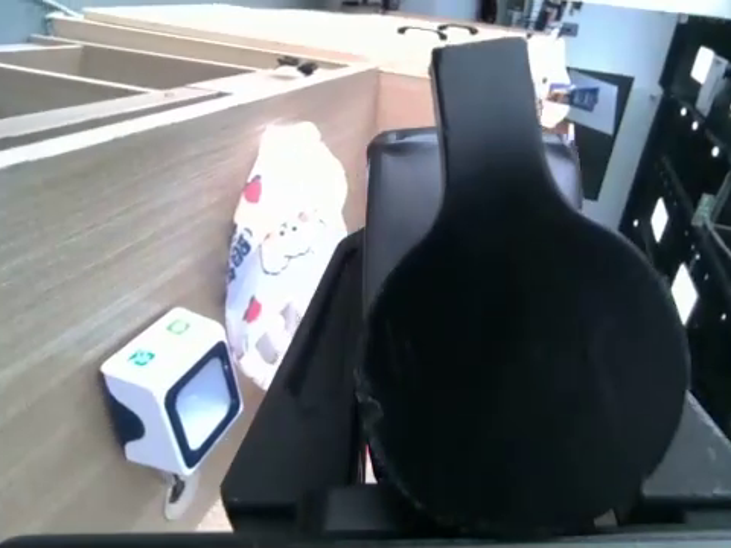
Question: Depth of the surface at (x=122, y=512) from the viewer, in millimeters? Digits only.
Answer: 484

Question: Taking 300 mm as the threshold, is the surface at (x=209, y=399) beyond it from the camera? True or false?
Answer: True.

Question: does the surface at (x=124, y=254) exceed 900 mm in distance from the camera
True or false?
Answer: False.

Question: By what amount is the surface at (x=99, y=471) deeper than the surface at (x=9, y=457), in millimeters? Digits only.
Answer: 89

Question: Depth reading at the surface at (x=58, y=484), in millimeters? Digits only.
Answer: 397

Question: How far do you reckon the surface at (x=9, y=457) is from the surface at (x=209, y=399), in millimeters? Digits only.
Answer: 146

